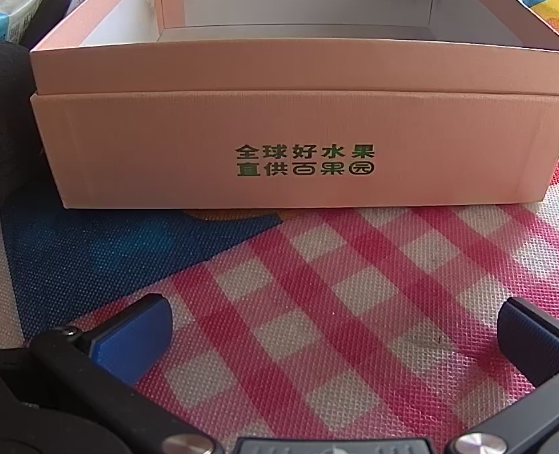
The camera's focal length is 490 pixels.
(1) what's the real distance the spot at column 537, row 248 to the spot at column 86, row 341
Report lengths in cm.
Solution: 15.3cm
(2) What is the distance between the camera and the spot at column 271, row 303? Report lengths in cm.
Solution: 16.0cm
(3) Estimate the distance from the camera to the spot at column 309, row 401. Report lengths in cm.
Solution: 13.3cm
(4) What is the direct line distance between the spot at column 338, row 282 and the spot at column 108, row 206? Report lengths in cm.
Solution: 9.6cm
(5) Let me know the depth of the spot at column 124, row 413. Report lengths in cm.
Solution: 6.8cm
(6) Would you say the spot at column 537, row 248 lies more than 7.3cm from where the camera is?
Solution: yes
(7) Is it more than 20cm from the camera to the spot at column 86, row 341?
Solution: no
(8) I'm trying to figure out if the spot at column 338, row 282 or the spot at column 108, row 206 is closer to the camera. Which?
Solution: the spot at column 338, row 282
